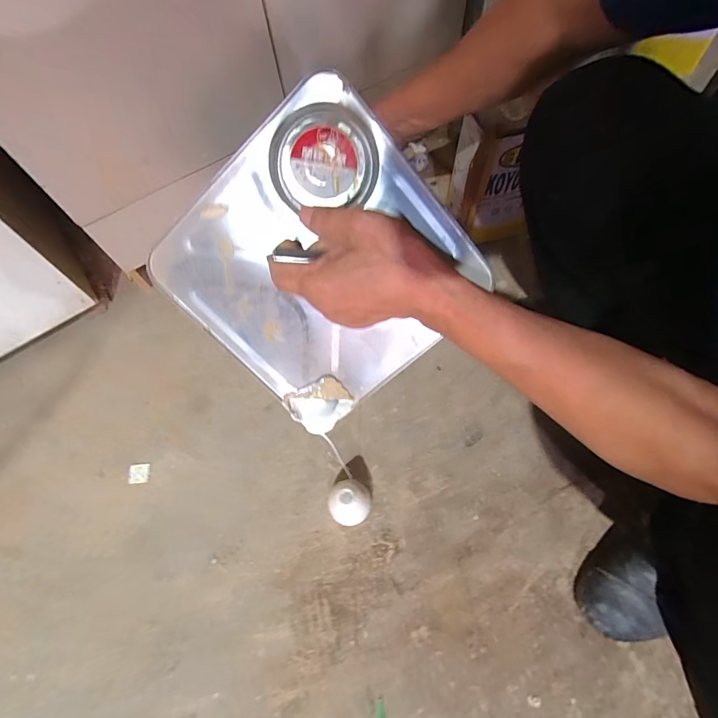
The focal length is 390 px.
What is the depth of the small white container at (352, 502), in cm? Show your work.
Endpoints: (349, 478), (349, 527)
True span: about 6.9 cm
Span in pixels = 527 - 478 = 49 px
Distance from the camera = focal length * true span / span in pixels = 390 * 6.9 / 49 = 54.9 cm
